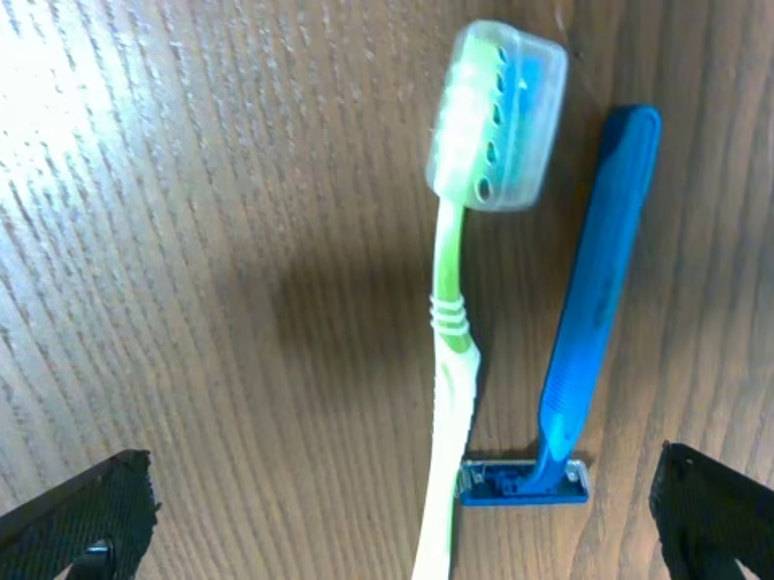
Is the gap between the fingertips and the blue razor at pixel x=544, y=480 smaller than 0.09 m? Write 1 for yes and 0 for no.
1
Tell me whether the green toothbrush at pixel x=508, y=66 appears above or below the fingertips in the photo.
The green toothbrush at pixel x=508, y=66 appears above the fingertips in the photo.
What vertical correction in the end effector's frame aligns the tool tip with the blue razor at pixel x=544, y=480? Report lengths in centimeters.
The up/down offset of the blue razor at pixel x=544, y=480 from the tool axis, in gripper coordinates, is 4.1 cm down.
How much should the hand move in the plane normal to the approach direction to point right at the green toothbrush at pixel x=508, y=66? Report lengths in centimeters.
You'd move 2.4 cm to the right and 6.7 cm up.
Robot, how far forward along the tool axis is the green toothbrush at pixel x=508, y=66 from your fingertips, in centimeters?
Approx. 4.4 cm.
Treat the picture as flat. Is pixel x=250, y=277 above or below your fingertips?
In the picture, pixel x=250, y=277 is above the fingertips.
